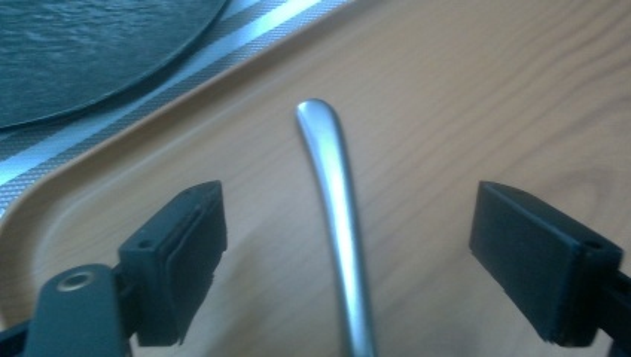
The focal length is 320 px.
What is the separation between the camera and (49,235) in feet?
0.400

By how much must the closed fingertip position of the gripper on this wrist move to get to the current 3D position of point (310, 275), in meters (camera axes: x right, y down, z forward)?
(-0.012, 0.029, 0.009)

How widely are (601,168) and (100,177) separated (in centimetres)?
22.0

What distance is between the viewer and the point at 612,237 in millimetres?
135

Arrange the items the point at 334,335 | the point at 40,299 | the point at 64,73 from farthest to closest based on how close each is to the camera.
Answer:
the point at 64,73 → the point at 334,335 → the point at 40,299

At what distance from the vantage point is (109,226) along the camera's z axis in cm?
12.5

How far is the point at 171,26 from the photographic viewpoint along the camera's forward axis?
152mm

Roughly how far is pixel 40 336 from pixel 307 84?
0.134m

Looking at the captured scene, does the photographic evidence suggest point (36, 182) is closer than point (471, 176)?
Yes

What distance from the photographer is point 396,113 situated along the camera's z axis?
0.154 meters

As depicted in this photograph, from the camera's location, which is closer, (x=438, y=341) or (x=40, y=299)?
(x=40, y=299)

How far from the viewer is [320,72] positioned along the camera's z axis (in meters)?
0.161

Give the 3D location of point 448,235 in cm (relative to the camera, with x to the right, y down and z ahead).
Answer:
(5.4, 2.3, 13.1)

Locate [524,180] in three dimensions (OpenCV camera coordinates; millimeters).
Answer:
(93, 1, 143)

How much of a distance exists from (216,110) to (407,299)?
4.46 inches

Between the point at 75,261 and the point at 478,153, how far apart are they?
172 millimetres

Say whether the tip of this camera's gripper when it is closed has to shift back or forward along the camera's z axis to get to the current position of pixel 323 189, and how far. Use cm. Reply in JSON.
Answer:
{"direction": "forward", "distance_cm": 2.2}

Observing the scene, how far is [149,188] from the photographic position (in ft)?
0.432

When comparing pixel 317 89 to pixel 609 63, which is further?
pixel 609 63

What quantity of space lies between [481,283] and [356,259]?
0.050 m

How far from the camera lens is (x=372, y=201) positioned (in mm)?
135

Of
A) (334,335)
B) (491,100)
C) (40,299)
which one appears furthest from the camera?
(491,100)

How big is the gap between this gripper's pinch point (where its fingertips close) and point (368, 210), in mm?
24

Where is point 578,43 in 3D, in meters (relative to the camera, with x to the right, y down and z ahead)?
(0.149, -0.077, 0.182)

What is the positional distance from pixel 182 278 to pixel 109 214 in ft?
0.253

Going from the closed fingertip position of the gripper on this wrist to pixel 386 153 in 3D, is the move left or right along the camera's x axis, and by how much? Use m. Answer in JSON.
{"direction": "right", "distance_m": 0.022}

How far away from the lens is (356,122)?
0.151 meters
